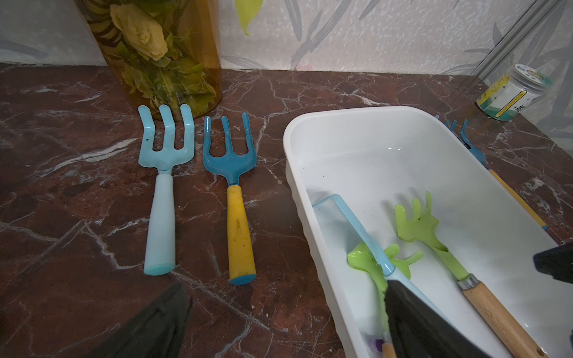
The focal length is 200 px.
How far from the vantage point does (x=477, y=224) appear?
0.259 metres

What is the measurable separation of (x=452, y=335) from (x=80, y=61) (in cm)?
54.4

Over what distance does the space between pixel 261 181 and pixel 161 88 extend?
0.186 meters

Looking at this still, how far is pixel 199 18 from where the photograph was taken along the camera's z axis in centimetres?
24.4

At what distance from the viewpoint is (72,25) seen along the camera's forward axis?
1.058 ft

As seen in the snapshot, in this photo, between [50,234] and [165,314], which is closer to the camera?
[165,314]

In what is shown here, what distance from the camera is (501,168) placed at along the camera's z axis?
379 mm

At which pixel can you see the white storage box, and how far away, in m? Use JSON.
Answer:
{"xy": [341, 113], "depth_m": 0.266}

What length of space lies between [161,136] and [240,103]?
0.136 meters

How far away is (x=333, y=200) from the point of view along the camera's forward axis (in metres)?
0.269

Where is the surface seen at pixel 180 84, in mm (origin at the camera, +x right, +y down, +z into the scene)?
(-151, -125, 287)

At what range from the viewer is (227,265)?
8.28 inches

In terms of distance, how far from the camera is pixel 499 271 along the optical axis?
24.3 cm

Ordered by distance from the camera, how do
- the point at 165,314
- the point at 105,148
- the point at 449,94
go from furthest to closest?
the point at 449,94 → the point at 105,148 → the point at 165,314

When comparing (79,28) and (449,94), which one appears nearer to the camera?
(79,28)

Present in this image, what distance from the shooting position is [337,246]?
0.785ft

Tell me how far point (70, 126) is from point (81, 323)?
0.776ft

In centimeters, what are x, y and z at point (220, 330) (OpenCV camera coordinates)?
(-5.9, 12.9, 18.1)
